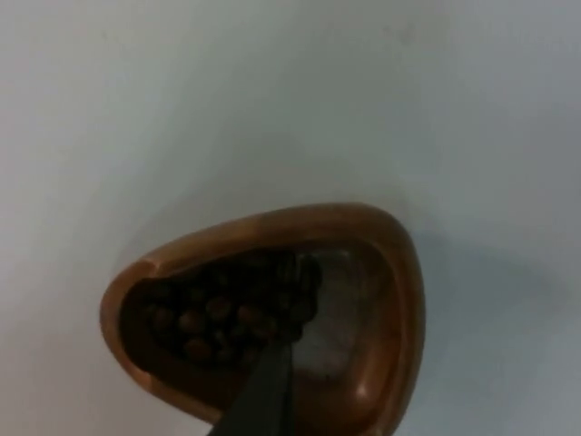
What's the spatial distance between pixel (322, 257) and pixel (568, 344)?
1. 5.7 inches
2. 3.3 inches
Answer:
2
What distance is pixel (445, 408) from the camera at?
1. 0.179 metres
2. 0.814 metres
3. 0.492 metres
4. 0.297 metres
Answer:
1
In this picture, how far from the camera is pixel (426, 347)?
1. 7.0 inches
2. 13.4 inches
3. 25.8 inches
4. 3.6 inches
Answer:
1
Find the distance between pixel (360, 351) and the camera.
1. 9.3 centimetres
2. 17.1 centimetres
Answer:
2
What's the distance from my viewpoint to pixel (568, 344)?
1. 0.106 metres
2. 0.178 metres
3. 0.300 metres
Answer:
2
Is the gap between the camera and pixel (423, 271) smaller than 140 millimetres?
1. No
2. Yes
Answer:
1
